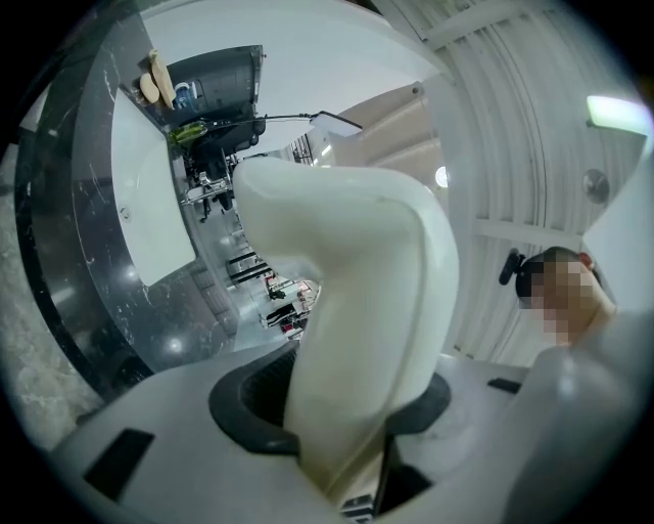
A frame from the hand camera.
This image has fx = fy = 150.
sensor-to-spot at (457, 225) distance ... 1.3 meters
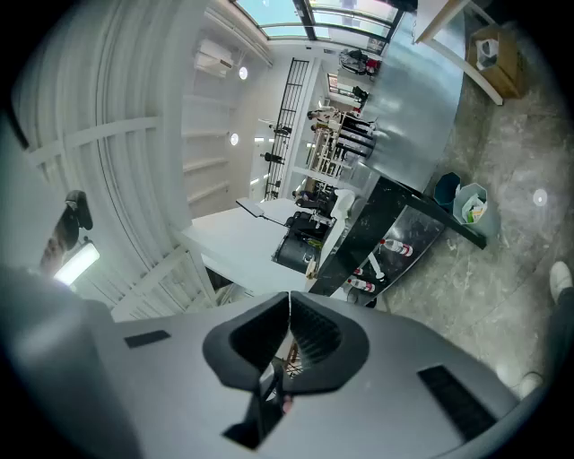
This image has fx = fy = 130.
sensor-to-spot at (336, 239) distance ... 0.8 meters
